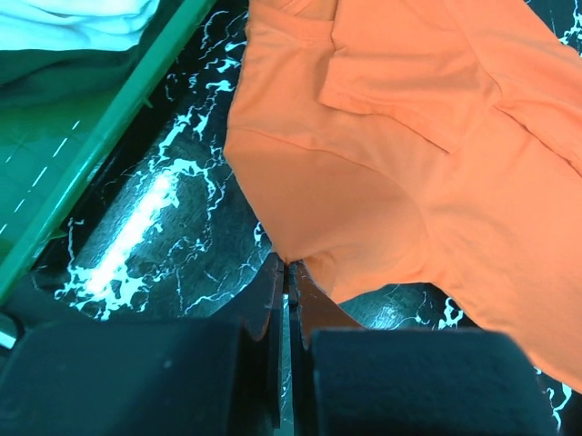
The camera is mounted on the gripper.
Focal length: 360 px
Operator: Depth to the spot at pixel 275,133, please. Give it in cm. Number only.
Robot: 28.5
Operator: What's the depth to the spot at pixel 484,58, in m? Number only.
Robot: 0.328
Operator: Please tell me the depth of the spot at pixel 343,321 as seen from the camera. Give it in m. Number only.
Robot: 0.083
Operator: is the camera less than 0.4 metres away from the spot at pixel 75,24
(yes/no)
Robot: Yes.
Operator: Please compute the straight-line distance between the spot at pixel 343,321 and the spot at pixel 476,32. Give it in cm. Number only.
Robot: 35.4
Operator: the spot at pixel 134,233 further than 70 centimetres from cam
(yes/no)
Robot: No.
